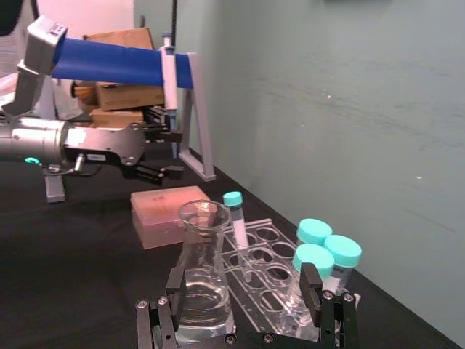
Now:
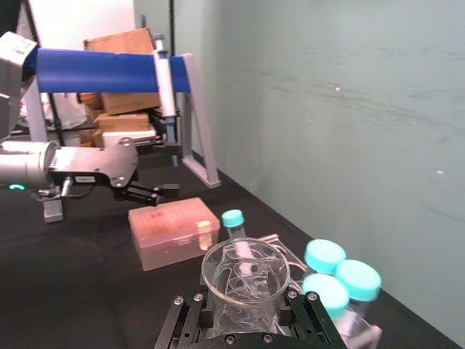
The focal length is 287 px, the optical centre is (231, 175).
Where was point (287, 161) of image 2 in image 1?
[278, 164]
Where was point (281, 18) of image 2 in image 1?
[279, 27]
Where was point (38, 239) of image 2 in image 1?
[42, 216]
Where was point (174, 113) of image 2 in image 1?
[176, 107]
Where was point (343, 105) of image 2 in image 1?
[333, 111]
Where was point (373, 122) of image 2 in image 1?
[361, 129]
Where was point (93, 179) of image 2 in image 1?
[104, 158]
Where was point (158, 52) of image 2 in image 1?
[166, 49]
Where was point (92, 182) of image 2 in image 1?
[103, 160]
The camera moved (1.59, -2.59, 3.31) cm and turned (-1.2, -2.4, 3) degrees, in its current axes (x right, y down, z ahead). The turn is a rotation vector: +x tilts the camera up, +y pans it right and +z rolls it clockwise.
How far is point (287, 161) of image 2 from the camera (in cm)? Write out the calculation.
In image 1: (278, 164)
Lens distortion: small
Corrected for the turn = (278, 164) rotated by (1.2, 2.4, -3) degrees = (290, 155)
Shift in y = 155 - 161 = -6 px, too small to triangulate
Estimated depth: about 104.8 cm
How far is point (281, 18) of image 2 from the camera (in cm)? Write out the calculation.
In image 1: (279, 27)
Lens distortion: small
Corrected for the turn = (279, 27) rotated by (1.2, 2.4, -3) degrees = (284, 15)
Shift in x = 284 - 281 = 3 px, too small to triangulate
Estimated depth: about 95.0 cm
